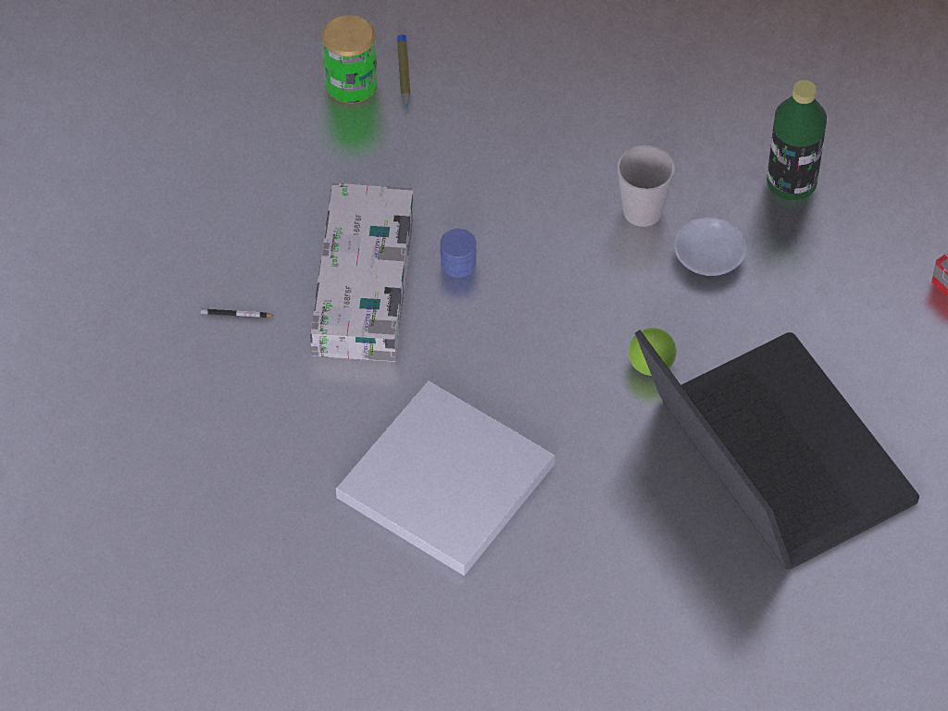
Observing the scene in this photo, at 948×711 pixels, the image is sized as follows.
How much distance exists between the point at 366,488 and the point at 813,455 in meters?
0.575

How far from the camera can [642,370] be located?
379.5 centimetres

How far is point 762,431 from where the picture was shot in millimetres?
3756

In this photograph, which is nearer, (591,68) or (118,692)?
(118,692)

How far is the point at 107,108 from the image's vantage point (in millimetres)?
4080

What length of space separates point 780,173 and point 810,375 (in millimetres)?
307

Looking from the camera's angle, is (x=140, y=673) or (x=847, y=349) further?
(x=847, y=349)

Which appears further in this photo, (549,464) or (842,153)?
(842,153)

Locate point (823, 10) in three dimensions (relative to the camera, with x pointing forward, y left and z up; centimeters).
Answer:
(417.4, -50.1, 49.4)

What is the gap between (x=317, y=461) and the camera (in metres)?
3.750

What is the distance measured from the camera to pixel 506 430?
3745 mm

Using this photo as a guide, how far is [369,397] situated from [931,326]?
2.466 ft

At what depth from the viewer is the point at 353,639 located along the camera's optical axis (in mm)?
3603

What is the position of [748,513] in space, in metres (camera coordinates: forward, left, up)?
(3.663, -0.345, -0.199)

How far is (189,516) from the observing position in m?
3.705

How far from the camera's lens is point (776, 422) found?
376.5cm

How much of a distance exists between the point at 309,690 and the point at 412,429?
0.384m
